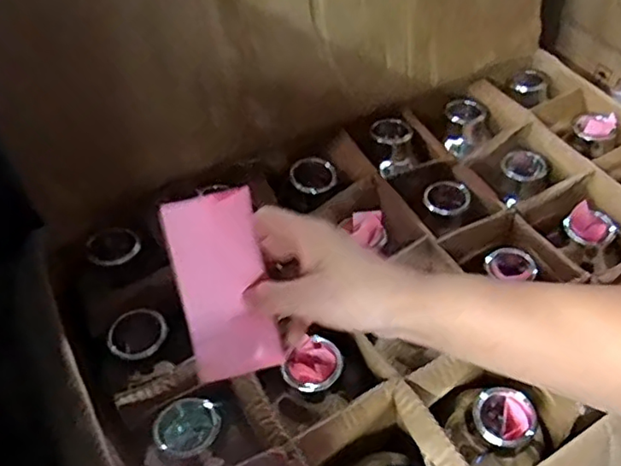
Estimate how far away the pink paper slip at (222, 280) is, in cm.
38.9
